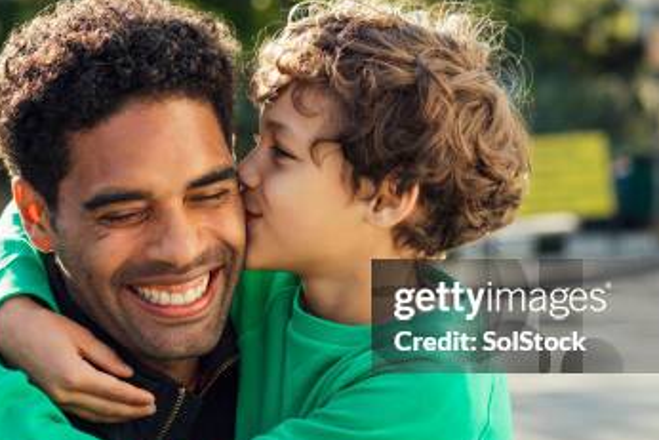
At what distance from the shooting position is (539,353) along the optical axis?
2977 mm

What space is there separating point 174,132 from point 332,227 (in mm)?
349

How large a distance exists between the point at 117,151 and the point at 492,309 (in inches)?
27.2

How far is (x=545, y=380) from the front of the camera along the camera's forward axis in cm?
1106

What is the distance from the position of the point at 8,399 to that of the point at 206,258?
1.00 feet

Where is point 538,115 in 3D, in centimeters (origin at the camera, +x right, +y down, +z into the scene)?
(278, -140, 2439)

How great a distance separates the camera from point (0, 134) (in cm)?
235

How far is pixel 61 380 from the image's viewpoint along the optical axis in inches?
89.7

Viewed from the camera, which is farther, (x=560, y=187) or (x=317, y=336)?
(x=560, y=187)

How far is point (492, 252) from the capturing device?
16.3 m

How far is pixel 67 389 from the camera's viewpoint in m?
2.28

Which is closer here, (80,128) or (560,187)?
(80,128)

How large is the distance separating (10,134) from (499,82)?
2.42 feet

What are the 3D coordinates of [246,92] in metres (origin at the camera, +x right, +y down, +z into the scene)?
(-0.12, -0.19, 2.73)

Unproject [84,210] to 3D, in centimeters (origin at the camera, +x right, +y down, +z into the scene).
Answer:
(-31, -1, 228)

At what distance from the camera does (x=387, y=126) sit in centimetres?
247

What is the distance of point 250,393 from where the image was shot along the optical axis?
2465 millimetres

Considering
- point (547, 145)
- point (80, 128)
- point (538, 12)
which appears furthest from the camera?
point (538, 12)

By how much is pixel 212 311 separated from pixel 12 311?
306 mm

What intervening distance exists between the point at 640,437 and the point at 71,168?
24.8 feet

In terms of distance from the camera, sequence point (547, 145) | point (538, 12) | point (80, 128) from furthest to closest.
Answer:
point (538, 12) > point (547, 145) > point (80, 128)

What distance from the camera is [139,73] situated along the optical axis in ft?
7.39
